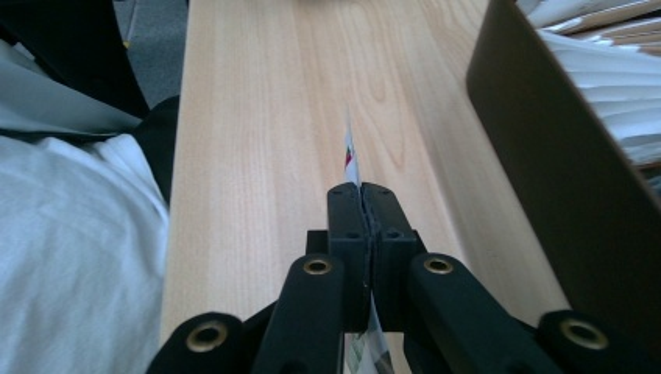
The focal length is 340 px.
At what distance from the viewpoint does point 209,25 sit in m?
0.258

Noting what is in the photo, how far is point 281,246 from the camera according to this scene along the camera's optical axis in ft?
0.540

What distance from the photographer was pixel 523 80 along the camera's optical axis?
0.471 ft

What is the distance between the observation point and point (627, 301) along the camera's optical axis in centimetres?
11.0

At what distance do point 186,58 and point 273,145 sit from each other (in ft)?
0.356

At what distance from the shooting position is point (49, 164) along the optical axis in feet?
0.675

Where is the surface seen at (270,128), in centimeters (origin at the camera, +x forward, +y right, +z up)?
(20.2, -3.5, 3.5)

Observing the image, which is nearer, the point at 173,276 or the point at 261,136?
the point at 173,276

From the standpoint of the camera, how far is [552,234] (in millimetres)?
142

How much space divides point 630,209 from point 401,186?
0.091 metres

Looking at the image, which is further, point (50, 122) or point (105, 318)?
point (50, 122)

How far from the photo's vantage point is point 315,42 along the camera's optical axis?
9.28 inches

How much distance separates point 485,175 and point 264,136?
123 millimetres

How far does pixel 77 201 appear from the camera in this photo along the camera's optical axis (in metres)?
0.194

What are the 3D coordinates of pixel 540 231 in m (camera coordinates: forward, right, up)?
(0.151, 0.094, -0.020)

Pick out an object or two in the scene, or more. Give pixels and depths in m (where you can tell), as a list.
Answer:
- packet (351,156)
- tray (546,187): 0.141 m

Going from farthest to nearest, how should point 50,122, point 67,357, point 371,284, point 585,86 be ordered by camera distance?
point 50,122 → point 67,357 → point 585,86 → point 371,284
